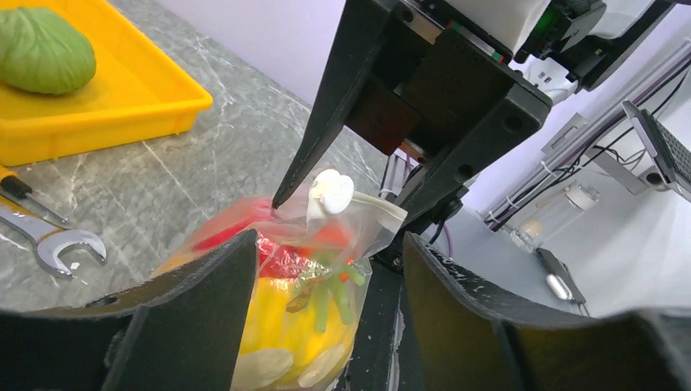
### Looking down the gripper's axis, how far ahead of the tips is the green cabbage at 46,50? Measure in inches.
10.6 in

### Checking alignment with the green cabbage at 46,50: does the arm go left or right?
Left

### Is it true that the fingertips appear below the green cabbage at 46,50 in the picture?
Yes

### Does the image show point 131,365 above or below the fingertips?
Below

